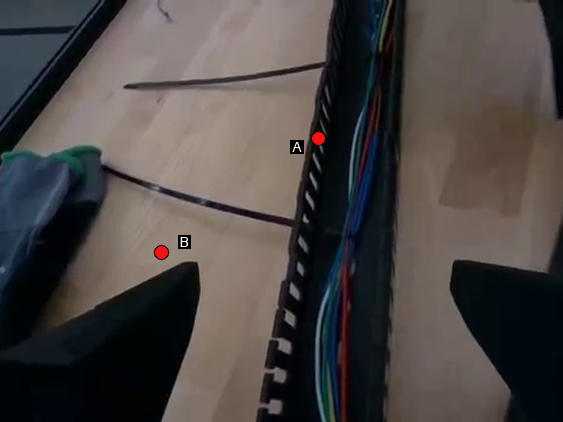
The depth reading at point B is 27 centimetres.
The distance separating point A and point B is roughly 14 centimetres.
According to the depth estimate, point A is 25 centimetres from the camera.
